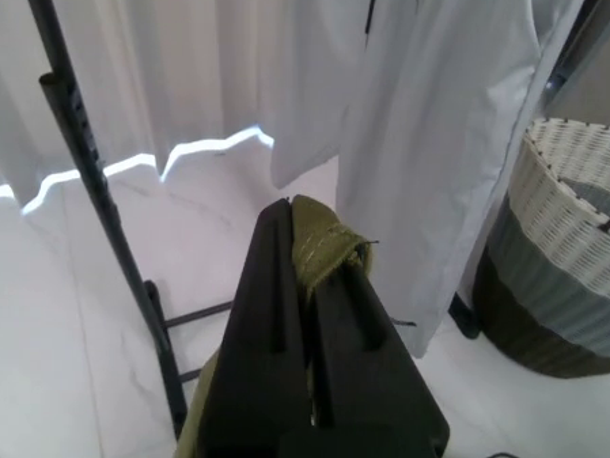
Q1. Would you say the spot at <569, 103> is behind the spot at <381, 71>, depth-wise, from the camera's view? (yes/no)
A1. yes

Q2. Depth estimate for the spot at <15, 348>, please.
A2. Close to 96.1 cm.

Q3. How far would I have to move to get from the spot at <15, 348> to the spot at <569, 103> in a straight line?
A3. Roughly 188.2 cm in a straight line.

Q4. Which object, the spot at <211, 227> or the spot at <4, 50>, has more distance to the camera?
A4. The farther one is the spot at <211, 227>.

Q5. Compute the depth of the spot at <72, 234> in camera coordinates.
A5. The depth is 117.5 cm.

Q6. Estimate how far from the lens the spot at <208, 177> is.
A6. It's about 136.5 cm away.

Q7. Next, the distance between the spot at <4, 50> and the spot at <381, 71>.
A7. Around 90.8 cm, point to point.

